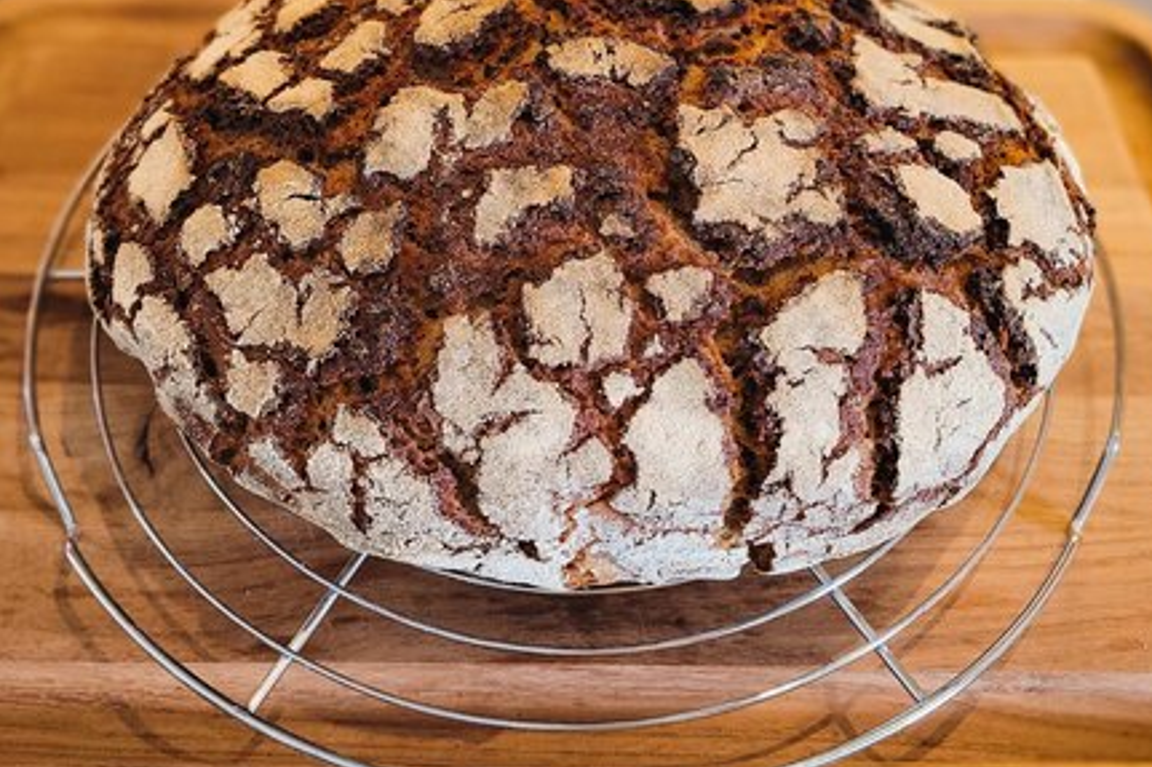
(1) How far is the wire cooling rack at pixel [487, 613] located from the round sourdough loaf at pixel [594, 247]?
Solution: 10.7 centimeters
